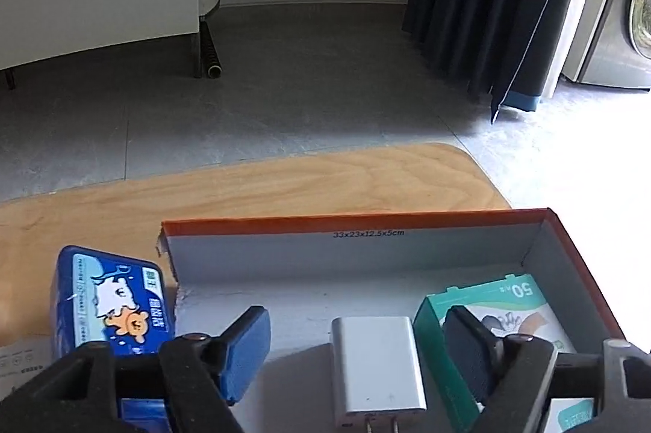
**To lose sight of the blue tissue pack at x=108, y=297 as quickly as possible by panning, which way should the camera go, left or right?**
right

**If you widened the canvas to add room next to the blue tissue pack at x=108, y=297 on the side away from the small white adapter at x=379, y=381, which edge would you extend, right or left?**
left

